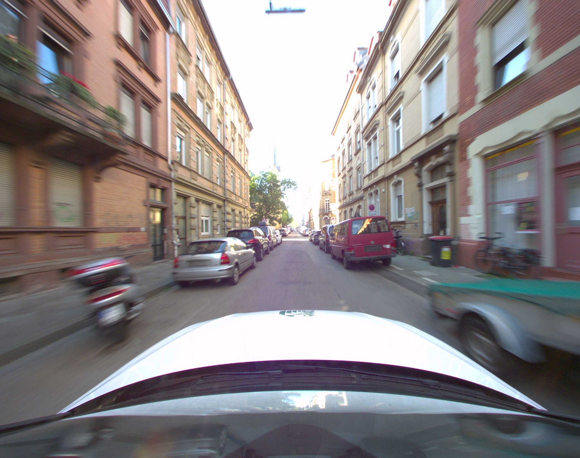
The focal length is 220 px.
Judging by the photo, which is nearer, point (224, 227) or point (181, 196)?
point (181, 196)

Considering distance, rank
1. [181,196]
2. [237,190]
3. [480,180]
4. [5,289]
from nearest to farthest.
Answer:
[5,289], [480,180], [181,196], [237,190]

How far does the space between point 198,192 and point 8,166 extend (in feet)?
30.4

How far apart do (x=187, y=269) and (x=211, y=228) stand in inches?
450

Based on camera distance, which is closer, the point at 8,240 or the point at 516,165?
the point at 8,240

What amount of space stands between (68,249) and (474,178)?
12.2 metres

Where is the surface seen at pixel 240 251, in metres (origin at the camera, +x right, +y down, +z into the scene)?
(-1.59, 0.68, 6.40)

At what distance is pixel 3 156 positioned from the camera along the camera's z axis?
4783 millimetres

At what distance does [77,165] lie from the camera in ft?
21.0

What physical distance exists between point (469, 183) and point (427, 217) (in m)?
2.66

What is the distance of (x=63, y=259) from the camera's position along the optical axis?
5748mm

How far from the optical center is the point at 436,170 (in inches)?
377

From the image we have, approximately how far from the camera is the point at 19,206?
5.00m

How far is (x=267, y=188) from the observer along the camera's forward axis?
4361cm

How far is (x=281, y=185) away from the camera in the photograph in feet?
134

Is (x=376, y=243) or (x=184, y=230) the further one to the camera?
(x=184, y=230)

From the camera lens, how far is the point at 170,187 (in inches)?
425

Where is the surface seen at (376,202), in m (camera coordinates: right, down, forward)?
(5.85, -1.75, 15.45)

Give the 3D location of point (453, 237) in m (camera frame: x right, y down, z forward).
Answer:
(5.81, 0.36, 7.93)

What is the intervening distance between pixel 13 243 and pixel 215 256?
425 cm

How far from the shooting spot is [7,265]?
464 centimetres

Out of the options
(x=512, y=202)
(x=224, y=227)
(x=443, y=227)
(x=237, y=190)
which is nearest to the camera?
(x=512, y=202)

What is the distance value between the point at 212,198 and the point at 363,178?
40.1 ft
